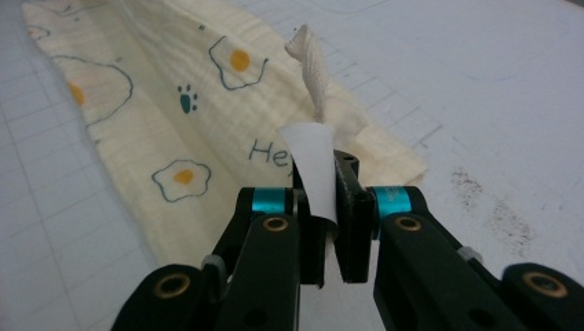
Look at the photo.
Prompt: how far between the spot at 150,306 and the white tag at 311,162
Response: In the real scene, the spot at 150,306 and the white tag at 311,162 are separated by 6.3 centimeters, point to point.

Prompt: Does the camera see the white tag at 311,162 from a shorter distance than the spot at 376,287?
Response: no

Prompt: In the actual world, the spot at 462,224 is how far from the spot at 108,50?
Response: The Euclidean distance from the spot at 462,224 to the spot at 108,50 measures 26.1 centimeters.

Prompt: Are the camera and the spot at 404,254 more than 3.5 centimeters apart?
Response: yes

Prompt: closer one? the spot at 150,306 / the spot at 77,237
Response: Comparing the spot at 150,306 and the spot at 77,237, the smaller distance from the camera belongs to the spot at 150,306.

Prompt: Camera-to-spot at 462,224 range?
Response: The camera sees the spot at 462,224 at a depth of 15.4 centimeters.

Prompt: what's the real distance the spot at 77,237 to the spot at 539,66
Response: The segment joining the spot at 77,237 and the spot at 539,66 has a length of 33.8 centimeters.

